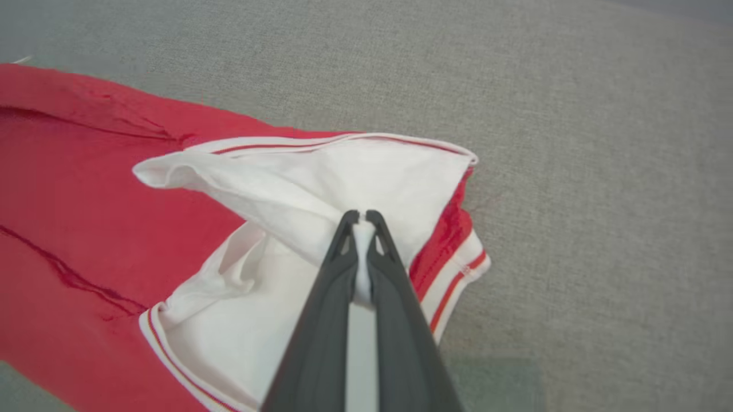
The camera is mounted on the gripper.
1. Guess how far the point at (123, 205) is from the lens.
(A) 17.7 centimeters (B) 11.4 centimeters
A
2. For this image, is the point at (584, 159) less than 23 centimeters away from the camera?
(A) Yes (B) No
A
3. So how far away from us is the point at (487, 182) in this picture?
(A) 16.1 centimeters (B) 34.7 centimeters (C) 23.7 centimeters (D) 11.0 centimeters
A
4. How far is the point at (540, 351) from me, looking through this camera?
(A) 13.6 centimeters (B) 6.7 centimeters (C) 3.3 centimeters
A
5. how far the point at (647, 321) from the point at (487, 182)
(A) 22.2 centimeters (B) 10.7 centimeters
B
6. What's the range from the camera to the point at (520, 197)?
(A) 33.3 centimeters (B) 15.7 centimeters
B
